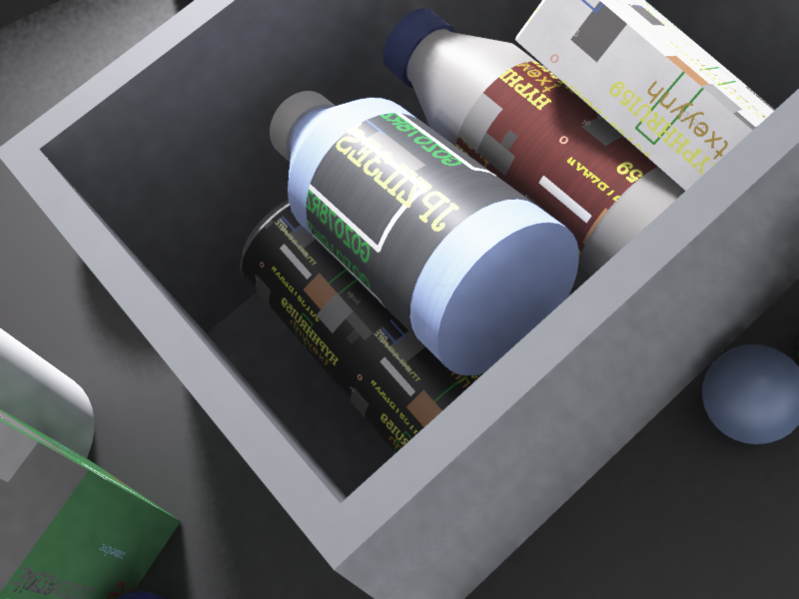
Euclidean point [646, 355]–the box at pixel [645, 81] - 9.6 centimeters
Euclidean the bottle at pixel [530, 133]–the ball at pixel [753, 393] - 14.6 centimeters
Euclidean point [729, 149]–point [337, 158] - 13.2 centimeters
